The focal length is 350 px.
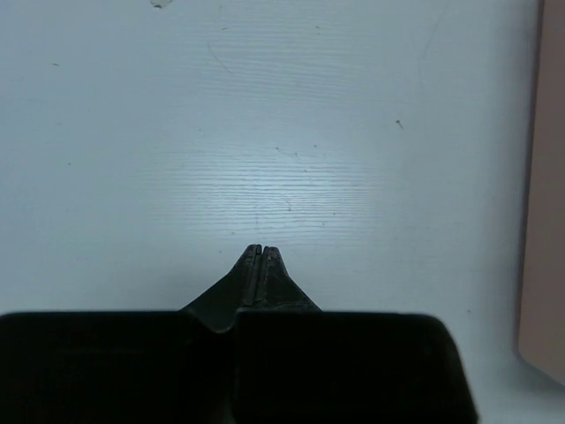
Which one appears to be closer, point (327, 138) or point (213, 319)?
point (213, 319)

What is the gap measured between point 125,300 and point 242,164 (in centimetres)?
16.6

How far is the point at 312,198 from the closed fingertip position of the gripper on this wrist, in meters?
0.192

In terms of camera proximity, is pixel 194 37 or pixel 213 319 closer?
pixel 213 319

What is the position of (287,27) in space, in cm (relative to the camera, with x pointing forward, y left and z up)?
(34.3, -1.2, 18.7)

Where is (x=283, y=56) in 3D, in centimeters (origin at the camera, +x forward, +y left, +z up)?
(34.1, -0.8, 15.7)

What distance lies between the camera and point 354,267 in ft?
1.094

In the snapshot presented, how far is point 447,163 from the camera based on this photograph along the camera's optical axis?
346mm

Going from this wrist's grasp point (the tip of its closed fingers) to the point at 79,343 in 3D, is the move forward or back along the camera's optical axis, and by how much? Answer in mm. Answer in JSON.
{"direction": "back", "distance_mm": 117}

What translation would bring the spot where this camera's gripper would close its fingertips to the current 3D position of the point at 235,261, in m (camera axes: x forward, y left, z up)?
(0.177, 0.033, -0.026)

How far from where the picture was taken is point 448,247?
0.341 meters

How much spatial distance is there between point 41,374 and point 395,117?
14.25 inches

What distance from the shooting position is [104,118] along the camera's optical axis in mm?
325

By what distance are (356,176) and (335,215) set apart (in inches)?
1.73

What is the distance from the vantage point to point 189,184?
1.075 ft

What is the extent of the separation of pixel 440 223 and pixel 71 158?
1.178 feet

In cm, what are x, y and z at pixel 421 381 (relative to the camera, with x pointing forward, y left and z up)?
(3.0, -1.3, -1.5)

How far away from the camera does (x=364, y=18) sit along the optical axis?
0.349 m

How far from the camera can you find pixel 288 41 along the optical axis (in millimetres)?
342

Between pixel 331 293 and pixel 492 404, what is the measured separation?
0.194 m

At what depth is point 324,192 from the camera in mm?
336

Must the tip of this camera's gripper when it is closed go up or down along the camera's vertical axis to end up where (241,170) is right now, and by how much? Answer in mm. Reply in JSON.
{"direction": "up", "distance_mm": 59}

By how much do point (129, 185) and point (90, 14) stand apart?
0.559ft

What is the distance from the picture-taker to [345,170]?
338mm

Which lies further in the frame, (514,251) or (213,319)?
(514,251)
